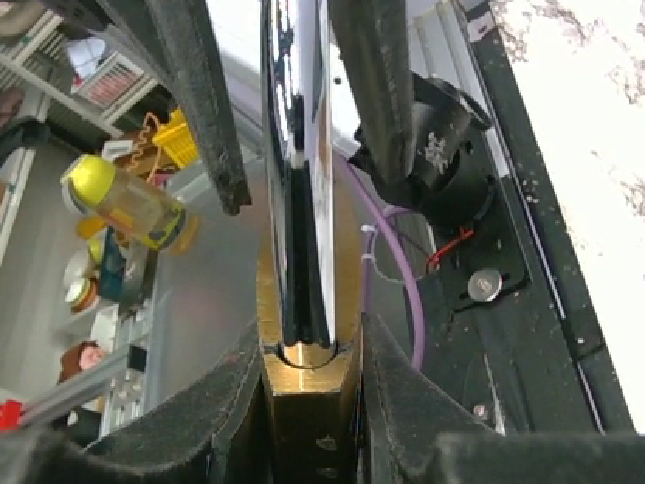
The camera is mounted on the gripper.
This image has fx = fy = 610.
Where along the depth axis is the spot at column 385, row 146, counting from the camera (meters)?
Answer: 0.101 meters
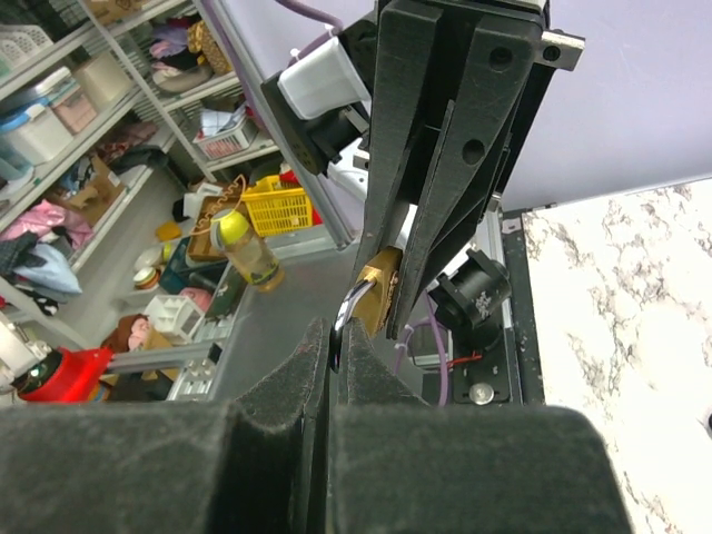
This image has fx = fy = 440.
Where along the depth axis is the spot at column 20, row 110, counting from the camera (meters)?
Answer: 1.749 meters
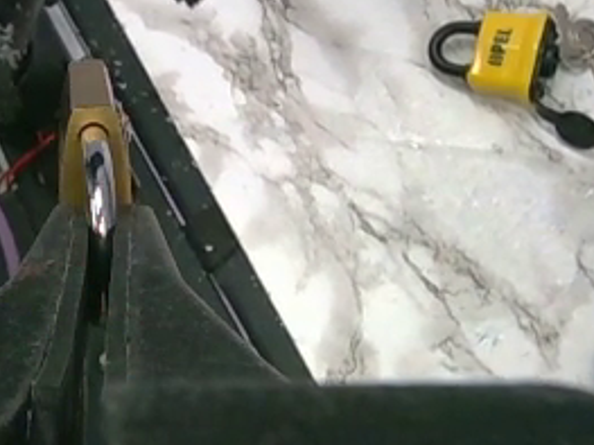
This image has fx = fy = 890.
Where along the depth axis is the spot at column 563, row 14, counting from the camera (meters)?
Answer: 0.523 meters
